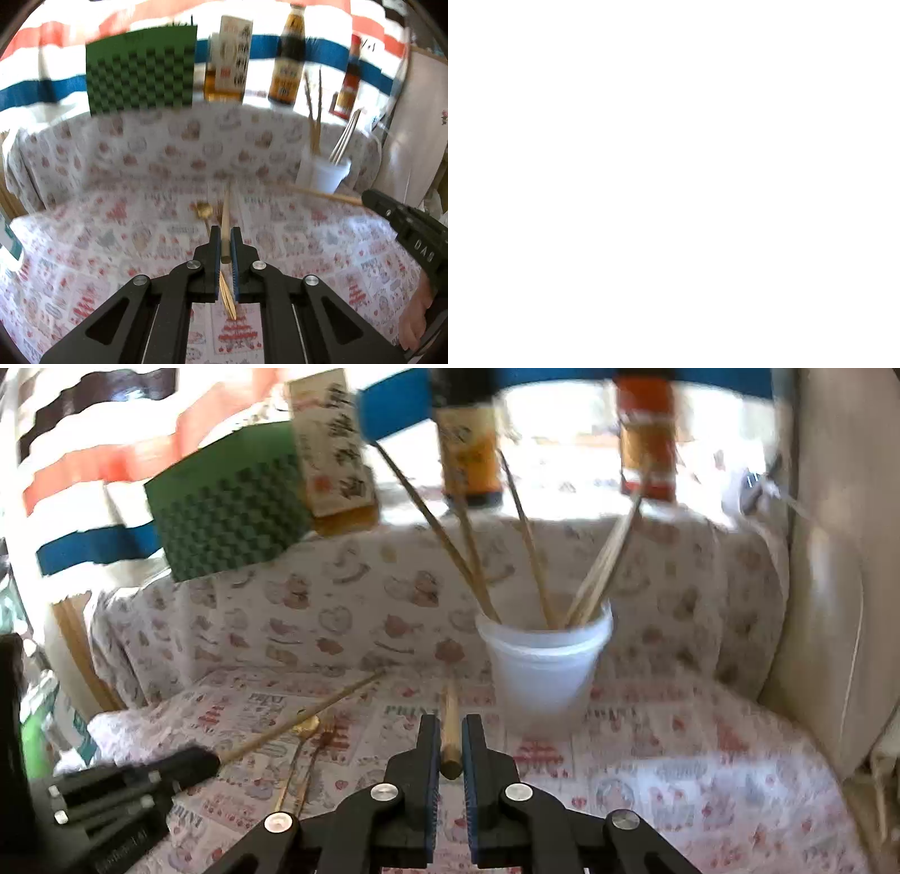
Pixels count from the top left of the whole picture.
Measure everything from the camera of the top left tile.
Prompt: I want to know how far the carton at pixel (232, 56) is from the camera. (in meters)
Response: 0.21 meters

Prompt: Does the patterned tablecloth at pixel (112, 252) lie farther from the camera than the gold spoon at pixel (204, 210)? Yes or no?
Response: No

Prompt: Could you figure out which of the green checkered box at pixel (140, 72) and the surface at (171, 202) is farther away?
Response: The surface at (171, 202)

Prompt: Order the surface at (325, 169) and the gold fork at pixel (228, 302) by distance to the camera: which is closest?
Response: The gold fork at pixel (228, 302)

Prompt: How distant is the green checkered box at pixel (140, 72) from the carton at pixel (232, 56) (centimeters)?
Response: 14 centimeters

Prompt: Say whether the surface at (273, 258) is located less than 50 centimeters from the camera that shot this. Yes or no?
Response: Yes

